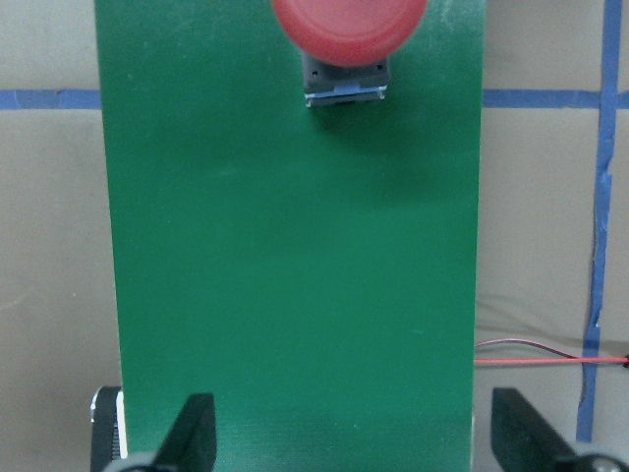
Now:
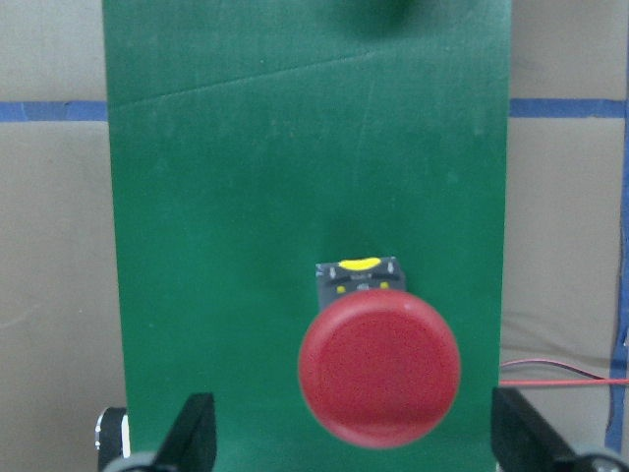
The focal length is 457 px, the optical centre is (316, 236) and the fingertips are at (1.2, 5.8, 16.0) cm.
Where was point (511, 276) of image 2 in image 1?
[488, 261]
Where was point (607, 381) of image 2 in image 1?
[581, 359]
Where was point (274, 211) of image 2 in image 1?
[263, 195]
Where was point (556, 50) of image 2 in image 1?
[533, 43]
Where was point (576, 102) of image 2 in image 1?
[552, 93]
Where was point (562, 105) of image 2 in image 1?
[539, 96]
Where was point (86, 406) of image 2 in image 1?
[81, 387]
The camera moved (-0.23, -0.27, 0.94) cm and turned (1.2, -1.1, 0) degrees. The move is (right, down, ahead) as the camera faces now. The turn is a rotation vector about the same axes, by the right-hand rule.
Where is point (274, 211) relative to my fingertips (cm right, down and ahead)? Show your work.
In image 1: (263, 195)
Lens distortion: small
With the camera's turn undone = (263, 195) rotated by (-1.2, 1.1, 0) degrees = (272, 205)
Disparity in y = 205 - 211 = -6 px, too small to triangulate
Depth: about 17.5 cm
Right of the camera = (x - centre x) * depth / focal length = (274 - 316) * 17.5 / 457 = -1.6 cm
Down from the camera = (y - centre y) * depth / focal length = (211 - 236) * 17.5 / 457 = -1.0 cm
Offset = (right, down, depth) - fingertips = (-1.6, -1.0, 17.5) - (1.2, 5.8, 16.0) = (-2.8, -6.8, 1.5) cm
If I closed now, would that point be between the fingertips? no
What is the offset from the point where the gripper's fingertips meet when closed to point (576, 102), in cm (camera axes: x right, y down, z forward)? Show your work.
In image 1: (552, 93)
Lens distortion: small
With the camera's turn undone = (552, 93) rotated by (-1.2, 1.1, 0) degrees = (562, 102)
Disparity in x = 562 - 576 = -14 px
Pixels from centre = 562 - 316 = 246 px
Depth = (focal length * move right - pixels from centre * move ahead) / disparity = (457 * (-0.23) - 246 * 0.94) / (-14) = (-105.11 - 231.24) / (-14) = -336.35 / (-14) = 24.0 cm
Right of the camera = (x - centre x) * depth / focal length = (576 - 316) * 24.0 / 457 = 13.7 cm
Down from the camera = (y - centre y) * depth / focal length = (102 - 236) * 24.0 / 457 = -7.0 cm
Offset = (right, down, depth) - fingertips = (13.7, -7.0, 24.0) - (1.2, 5.8, 16.0) = (12.5, -12.8, 8.0) cm
If I closed now, would that point be between the fingertips? no
